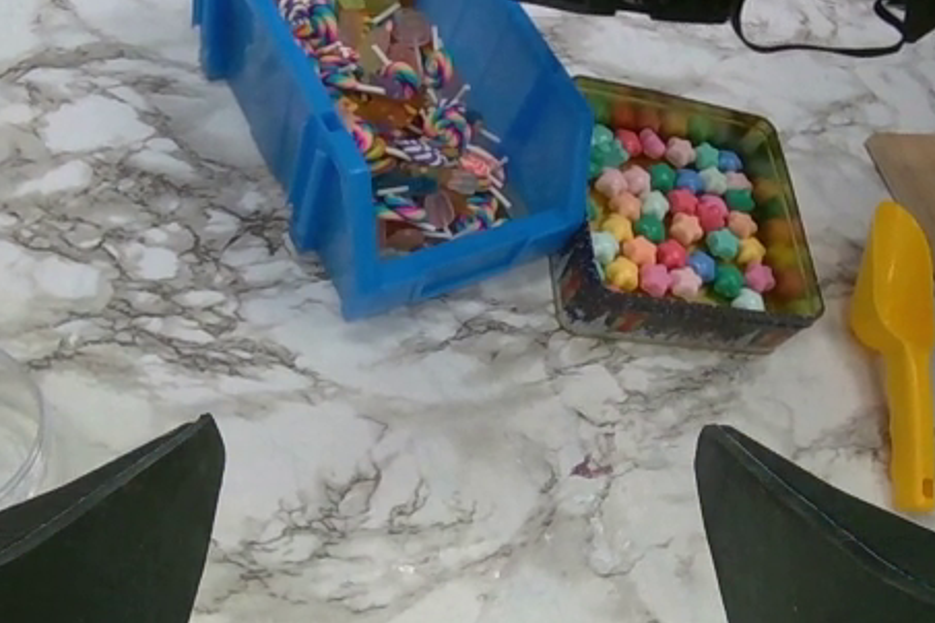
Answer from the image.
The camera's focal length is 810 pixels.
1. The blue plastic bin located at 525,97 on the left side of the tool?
no
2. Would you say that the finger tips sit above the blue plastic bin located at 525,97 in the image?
no
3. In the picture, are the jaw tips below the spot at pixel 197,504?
no
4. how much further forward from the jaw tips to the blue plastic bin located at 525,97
~0.336 m
